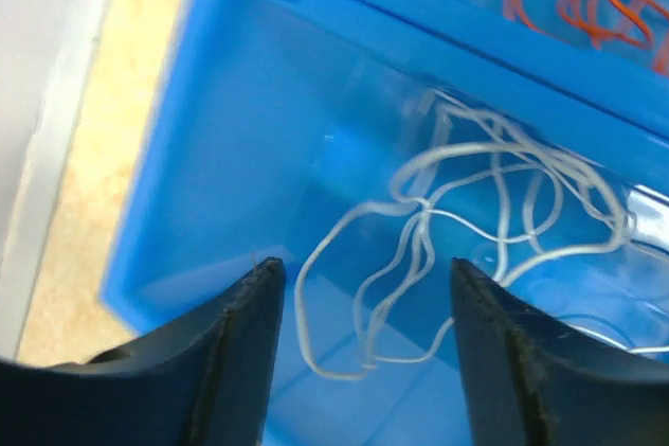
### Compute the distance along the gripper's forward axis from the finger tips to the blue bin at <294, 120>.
About 93 millimetres

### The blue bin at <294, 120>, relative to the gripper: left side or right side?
Left

